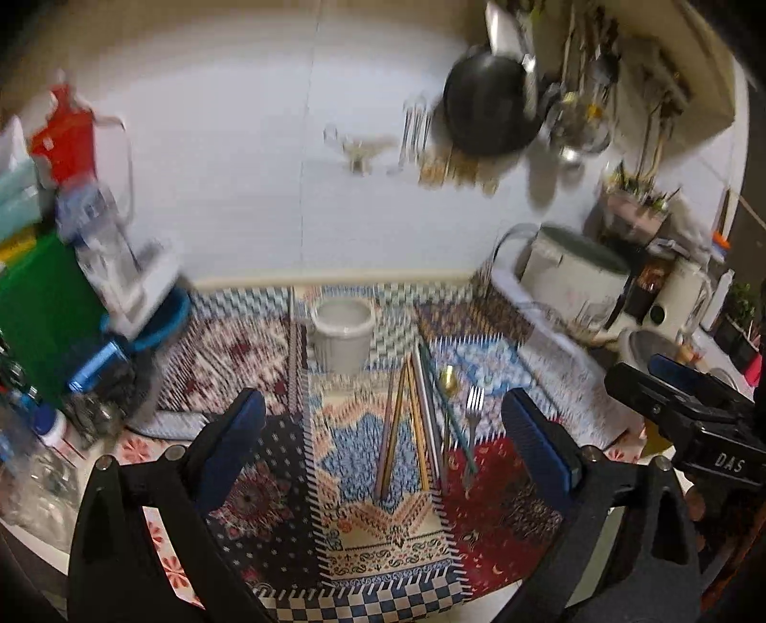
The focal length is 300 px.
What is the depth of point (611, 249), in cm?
61.4
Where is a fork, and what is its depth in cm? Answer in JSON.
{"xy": [474, 408], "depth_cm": 41.0}
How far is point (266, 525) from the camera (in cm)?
23.5
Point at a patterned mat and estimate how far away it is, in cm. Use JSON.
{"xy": [383, 542], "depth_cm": 24.1}
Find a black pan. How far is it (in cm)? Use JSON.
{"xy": [489, 106], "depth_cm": 38.1}
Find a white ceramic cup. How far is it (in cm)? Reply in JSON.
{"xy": [343, 333], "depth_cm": 37.9}
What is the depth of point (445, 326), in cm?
56.3
